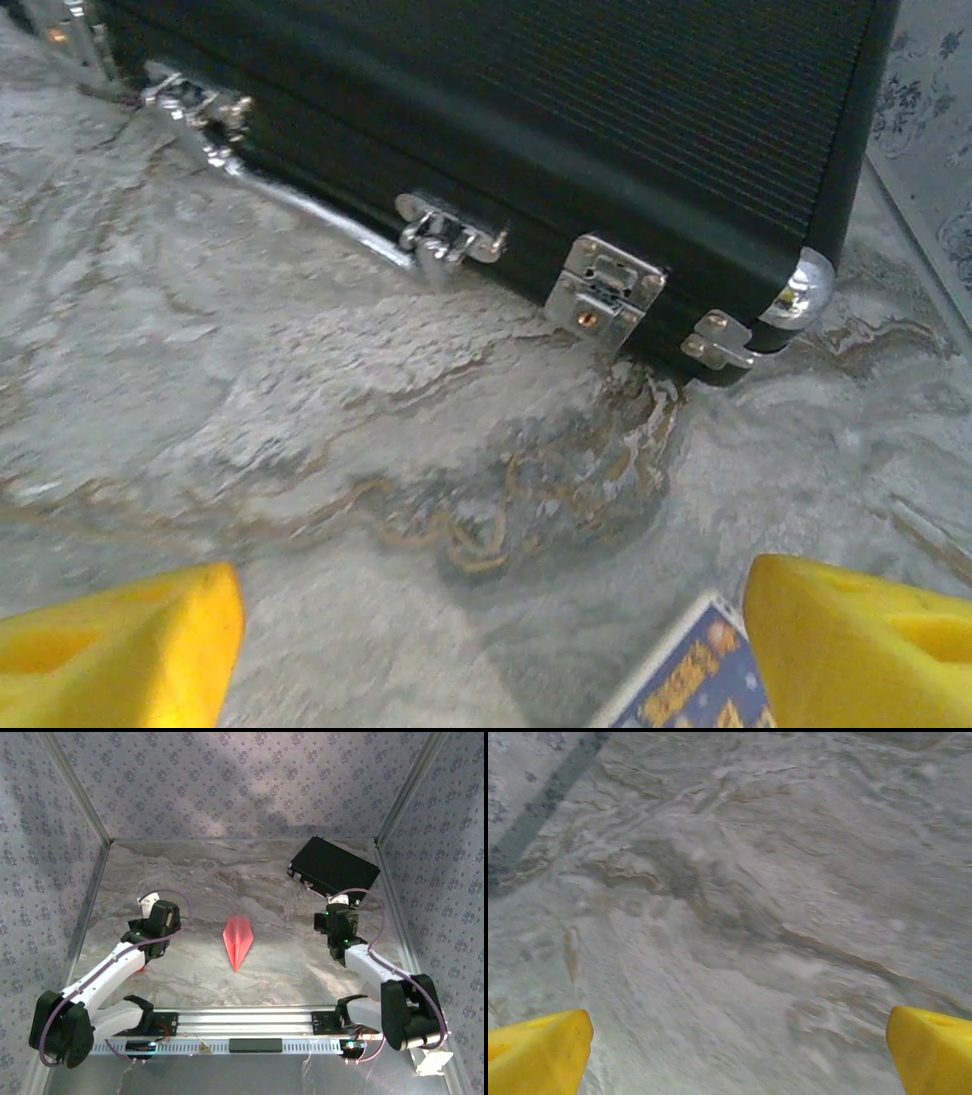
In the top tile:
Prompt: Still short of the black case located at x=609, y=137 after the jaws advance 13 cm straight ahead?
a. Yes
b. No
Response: b

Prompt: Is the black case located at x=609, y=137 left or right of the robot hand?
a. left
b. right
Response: b

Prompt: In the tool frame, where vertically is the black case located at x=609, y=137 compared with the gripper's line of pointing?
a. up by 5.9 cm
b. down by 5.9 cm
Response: a

